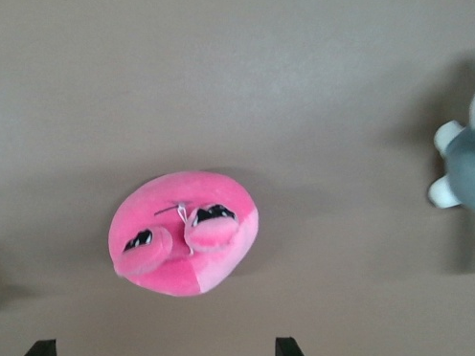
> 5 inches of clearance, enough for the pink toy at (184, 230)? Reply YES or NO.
NO.
